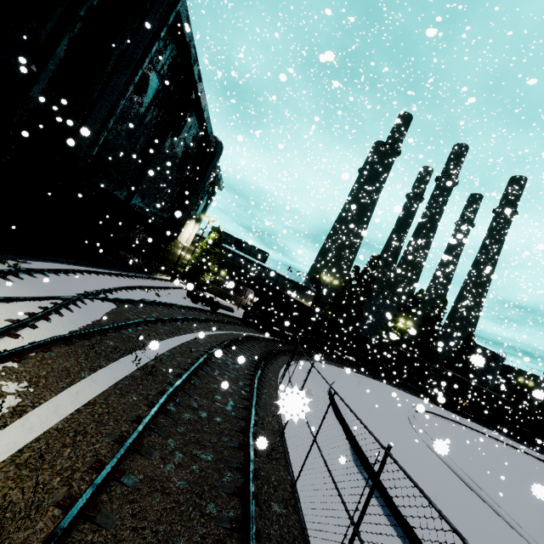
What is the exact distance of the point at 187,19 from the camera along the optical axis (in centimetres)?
1554

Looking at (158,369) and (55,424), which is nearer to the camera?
(55,424)

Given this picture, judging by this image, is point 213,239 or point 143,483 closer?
point 143,483

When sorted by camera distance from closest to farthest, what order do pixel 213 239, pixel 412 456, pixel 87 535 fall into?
pixel 87 535, pixel 412 456, pixel 213 239

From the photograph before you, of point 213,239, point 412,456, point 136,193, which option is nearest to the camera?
point 412,456

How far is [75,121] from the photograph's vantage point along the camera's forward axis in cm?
1288

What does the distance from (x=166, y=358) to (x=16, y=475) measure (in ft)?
18.7

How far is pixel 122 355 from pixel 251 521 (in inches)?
222

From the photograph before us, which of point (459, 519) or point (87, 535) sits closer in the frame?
point (87, 535)

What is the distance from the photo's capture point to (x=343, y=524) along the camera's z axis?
5.20m

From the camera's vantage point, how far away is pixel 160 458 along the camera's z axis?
4434 millimetres

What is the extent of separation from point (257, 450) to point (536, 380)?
3259 inches

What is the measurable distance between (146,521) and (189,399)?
3.45m

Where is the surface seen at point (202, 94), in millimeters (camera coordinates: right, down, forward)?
(-5464, -13978, 21453)

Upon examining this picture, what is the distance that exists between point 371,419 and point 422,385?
33082 mm

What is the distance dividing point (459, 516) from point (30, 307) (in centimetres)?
1305

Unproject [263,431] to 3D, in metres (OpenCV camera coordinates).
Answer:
(-0.23, 4.08, 6.96)

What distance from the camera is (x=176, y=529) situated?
342 centimetres

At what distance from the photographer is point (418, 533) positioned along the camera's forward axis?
5777mm

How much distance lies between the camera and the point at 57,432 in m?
4.12

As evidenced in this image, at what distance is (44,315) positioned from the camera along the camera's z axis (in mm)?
7168

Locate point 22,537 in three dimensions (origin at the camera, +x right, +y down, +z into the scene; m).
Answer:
(-2.39, 2.55, 2.61)

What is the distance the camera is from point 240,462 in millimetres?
5121
